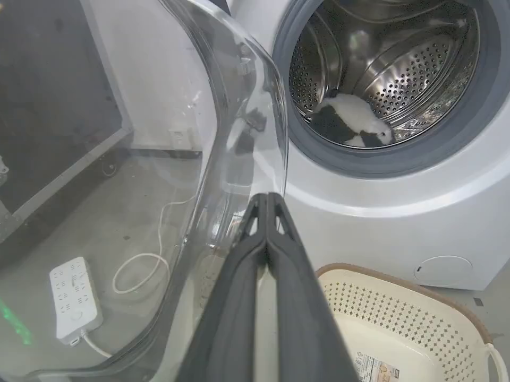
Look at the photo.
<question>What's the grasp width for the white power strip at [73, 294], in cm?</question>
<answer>10.0 cm.</answer>
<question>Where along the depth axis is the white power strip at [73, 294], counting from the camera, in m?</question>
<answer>0.650 m.</answer>
